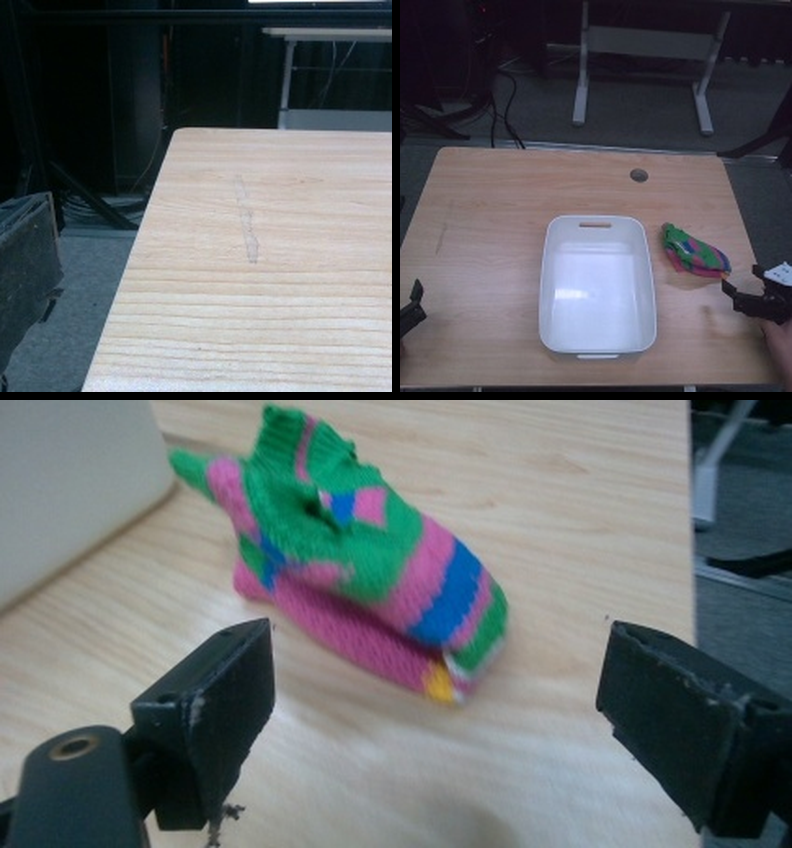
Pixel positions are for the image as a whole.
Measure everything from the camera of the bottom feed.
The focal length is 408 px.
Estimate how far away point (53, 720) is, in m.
0.155
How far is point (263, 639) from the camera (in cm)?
9.0
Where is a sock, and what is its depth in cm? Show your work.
Position in the image: (361, 568)
Edges: (231, 457), (475, 680)
Apparent size = sqrt((475 - 231)^2 + (680 - 457)^2) = 331 px
Real size: about 11.2 cm
Depth = focal length * real size / apparent size = 408 * 11.2 / 331 = 13.8 cm
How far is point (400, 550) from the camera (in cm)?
14.8
